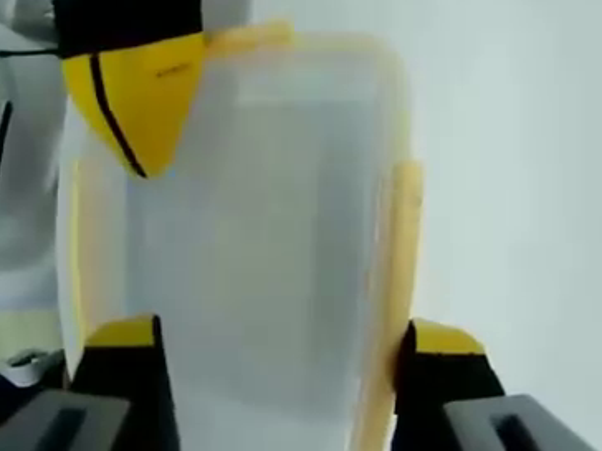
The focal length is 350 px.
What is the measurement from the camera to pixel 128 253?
0.226 m

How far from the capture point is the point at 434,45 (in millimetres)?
164

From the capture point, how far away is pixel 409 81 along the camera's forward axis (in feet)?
0.558

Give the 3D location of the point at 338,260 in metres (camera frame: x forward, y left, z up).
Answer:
(0.189, -0.020, -0.019)

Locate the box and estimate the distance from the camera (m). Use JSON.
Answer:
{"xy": [243, 263], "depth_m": 0.203}

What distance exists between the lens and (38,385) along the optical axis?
60.3 cm

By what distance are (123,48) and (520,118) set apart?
0.619 ft

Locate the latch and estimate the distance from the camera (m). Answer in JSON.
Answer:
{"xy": [396, 246], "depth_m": 0.108}

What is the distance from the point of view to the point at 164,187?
21.3 cm

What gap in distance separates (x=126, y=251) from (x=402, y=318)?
0.640 ft

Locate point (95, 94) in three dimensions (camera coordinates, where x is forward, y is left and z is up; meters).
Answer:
(0.092, 0.067, 0.040)

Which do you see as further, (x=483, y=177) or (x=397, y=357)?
(x=483, y=177)

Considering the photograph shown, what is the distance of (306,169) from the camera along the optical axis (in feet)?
0.619

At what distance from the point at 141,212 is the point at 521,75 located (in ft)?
0.832

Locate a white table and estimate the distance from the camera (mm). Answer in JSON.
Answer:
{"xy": [566, 15], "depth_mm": 138}

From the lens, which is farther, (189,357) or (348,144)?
(189,357)

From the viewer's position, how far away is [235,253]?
0.668 feet

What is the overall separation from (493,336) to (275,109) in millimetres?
183

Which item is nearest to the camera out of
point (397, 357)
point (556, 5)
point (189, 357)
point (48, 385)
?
point (397, 357)

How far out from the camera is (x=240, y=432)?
0.712 feet
